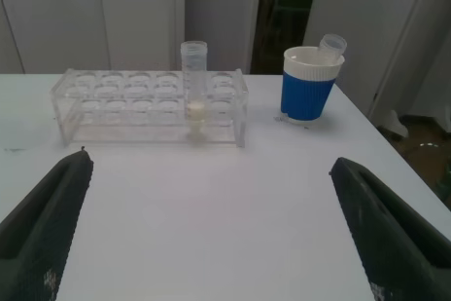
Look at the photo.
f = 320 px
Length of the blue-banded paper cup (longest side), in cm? 10.5 centimeters
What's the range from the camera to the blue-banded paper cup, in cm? 40.6 centimeters
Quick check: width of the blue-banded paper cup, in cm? 6.3 centimeters
